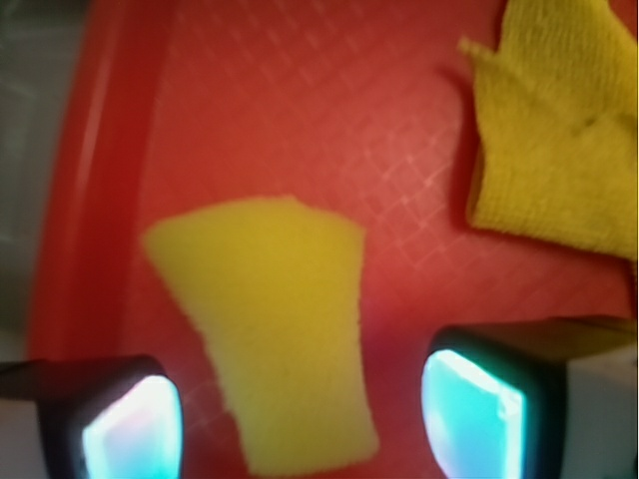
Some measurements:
the sponge @ column 274, row 328 / the point at column 335, row 429 distance	38 millimetres.
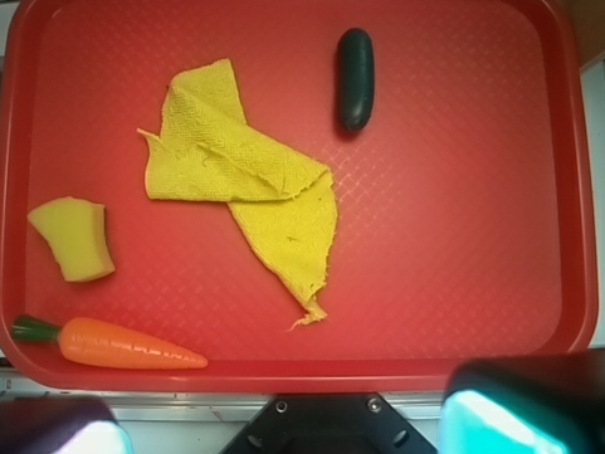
the sponge @ column 72, row 238 / the point at column 271, row 181 distance	146 millimetres.
